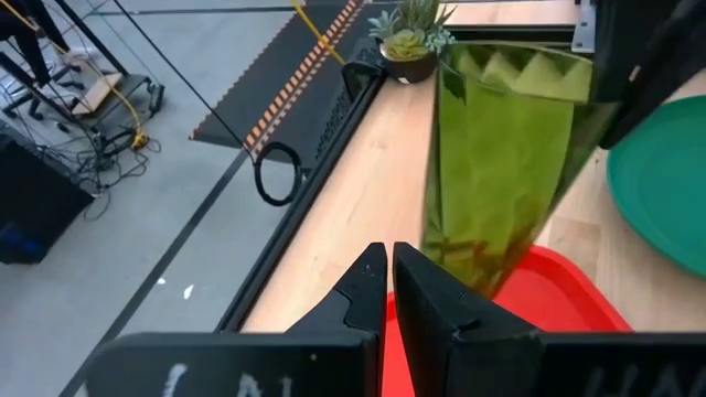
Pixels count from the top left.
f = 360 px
Taking 380 millimetres as the threshold, is the cup near (502, 165) beyond it from the camera?

nope

From the viewpoint of this shot, is the point at (502, 236) under 100 millimetres away?

nope

What is the depth value of the point at (226, 281) in mm? Reply in plain English.

From the viewpoint of this photo, the point at (226, 281) is 1490 millimetres away.

how far away is the point at (467, 70) from the camera in this shot
Measure in mm. Reply in plain English.

The distance between the lens and the point at (467, 70) is 173 millimetres.

The cup near (502, 165) to the point at (226, 281), how far in mm? Reply in plain English.

The cup near (502, 165) and the point at (226, 281) are 1499 millimetres apart.

need distance the point at (467, 70) to the point at (620, 276)
Measure in mm. Reply in plain English.

From the point at (467, 70) to the point at (620, 276) it is 304 millimetres.

Distance of the point at (199, 40) relative to the point at (502, 236) in mm? Reply in plain English.

Straight-line distance, the point at (502, 236) to the point at (199, 40): 3271 millimetres.

If I drew a straight line from the point at (223, 163) to the point at (238, 325), how long would it be in mm? Reply in plain English.

The distance from the point at (223, 163) to the point at (238, 325) is 1645 millimetres.

